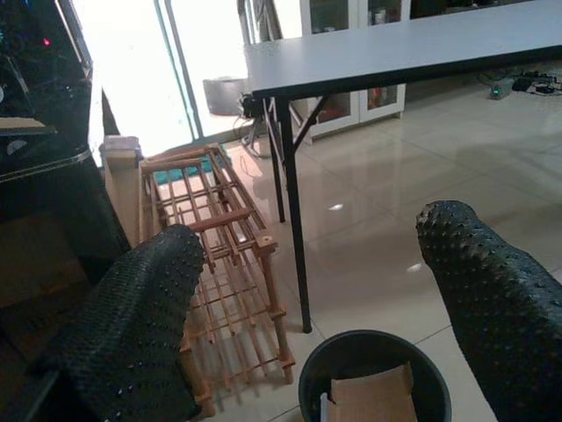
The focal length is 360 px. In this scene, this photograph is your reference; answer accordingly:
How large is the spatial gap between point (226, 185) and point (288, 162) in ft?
0.60

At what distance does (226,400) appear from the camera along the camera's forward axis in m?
0.83

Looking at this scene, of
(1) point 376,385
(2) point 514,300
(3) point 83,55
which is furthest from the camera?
(3) point 83,55

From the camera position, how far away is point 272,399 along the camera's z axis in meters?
0.82

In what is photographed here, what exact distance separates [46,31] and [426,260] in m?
1.06

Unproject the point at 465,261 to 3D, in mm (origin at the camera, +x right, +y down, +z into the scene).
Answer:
(41, 11, 80)

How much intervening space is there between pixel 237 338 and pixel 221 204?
0.38m

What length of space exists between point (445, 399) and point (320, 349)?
0.23 meters

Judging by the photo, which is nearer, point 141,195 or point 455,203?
point 455,203

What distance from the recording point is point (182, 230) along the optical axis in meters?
0.09

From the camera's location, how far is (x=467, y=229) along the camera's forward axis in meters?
0.08

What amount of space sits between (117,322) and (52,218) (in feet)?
1.81

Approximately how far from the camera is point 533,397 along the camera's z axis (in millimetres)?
59

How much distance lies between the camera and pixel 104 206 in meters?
0.54

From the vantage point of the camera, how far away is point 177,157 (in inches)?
39.83

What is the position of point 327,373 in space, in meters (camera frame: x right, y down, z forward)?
(0.087, 0.313, 0.699)

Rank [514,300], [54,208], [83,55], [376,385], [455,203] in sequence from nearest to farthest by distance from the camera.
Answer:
1. [514,300]
2. [455,203]
3. [54,208]
4. [376,385]
5. [83,55]

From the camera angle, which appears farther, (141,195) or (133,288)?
(141,195)

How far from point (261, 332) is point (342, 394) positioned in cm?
32.9

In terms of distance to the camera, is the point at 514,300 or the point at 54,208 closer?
the point at 514,300

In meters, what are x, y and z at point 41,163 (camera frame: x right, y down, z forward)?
(-0.318, -0.065, 0.469)

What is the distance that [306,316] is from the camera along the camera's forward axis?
3.130 ft

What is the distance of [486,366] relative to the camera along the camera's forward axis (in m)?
0.07
